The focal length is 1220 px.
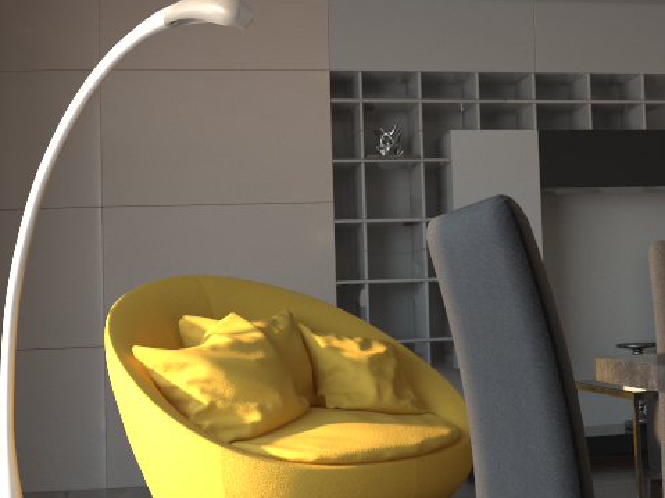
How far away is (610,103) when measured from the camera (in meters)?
6.66

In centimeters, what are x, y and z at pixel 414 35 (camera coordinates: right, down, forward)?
(44, -115, 654)

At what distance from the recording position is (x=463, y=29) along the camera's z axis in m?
6.57

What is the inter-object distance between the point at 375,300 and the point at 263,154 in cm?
105

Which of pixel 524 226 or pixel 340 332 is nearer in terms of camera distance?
pixel 524 226

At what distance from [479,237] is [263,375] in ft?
10.3

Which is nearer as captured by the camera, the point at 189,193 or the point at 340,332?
the point at 340,332

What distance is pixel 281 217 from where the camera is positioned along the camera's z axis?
640 cm

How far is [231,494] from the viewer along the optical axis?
3.97 m

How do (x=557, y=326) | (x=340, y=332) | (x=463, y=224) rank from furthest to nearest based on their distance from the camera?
(x=340, y=332) > (x=463, y=224) > (x=557, y=326)

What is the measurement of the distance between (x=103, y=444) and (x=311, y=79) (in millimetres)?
2122

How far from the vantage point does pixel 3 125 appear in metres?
6.33

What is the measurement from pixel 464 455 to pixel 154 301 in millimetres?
1308

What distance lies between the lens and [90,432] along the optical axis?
6245 mm

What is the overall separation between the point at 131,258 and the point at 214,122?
0.81m

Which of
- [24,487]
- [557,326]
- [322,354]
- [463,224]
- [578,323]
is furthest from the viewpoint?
[578,323]

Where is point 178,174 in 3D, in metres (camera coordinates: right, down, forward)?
(-0.77, -0.38, 6.35)

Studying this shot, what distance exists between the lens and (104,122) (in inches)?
249

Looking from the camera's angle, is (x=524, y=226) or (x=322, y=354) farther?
(x=322, y=354)

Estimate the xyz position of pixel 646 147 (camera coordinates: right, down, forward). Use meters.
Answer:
(1.75, -0.57, 6.67)

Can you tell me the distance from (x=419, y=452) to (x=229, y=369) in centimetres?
72

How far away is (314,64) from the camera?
6.46 meters

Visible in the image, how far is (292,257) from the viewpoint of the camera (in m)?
6.39
